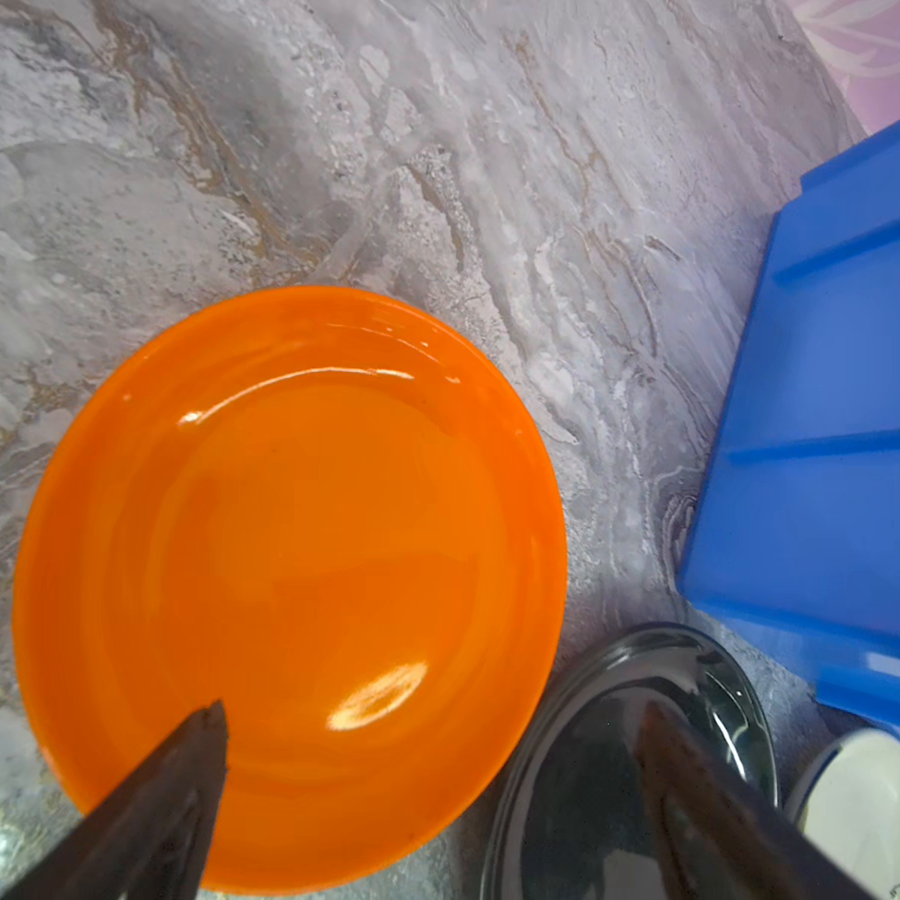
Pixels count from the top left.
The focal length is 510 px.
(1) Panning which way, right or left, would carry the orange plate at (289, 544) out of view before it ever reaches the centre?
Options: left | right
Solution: right
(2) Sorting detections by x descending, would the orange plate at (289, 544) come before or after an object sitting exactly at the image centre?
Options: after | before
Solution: after
